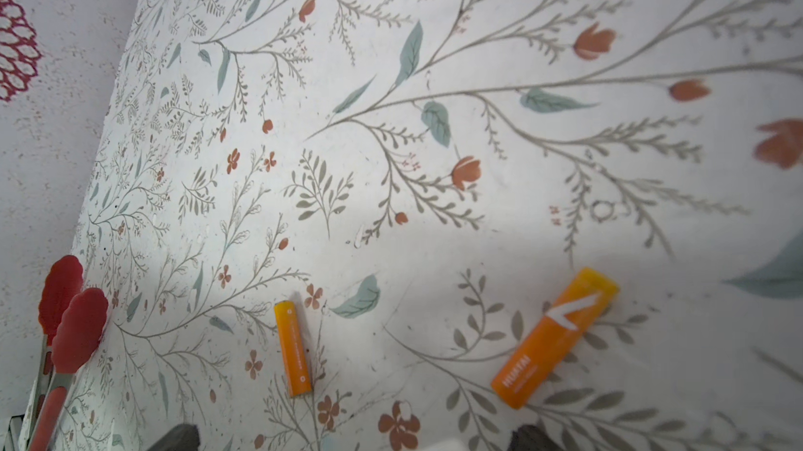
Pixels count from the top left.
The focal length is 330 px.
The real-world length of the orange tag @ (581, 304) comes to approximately 4.2 cm.
